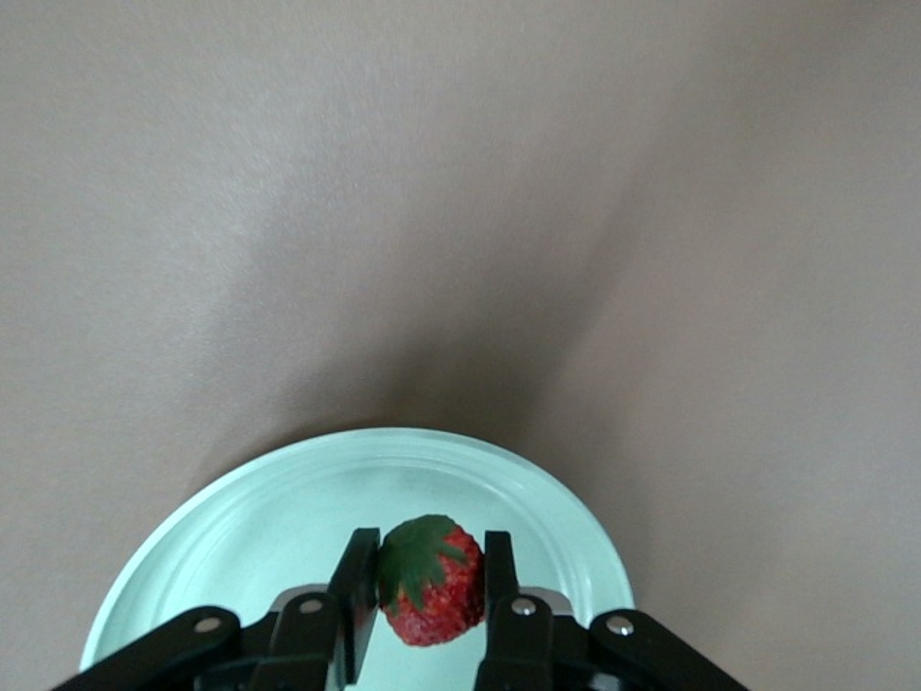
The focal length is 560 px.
Jaw opening for the strawberry at column 429, row 562? (Unit: inches) Round it. Say it as you would aloud.
Answer:
One inch
distance camera the strawberry at column 429, row 562
(Unit: inches) Round it. Say it as you would aloud.
Answer:
Five inches
Along the viewing direction, how far away is the plate at column 266, row 531? (Unit: inches) Round it. Say it as you would aloud.
Answer:
Eight inches
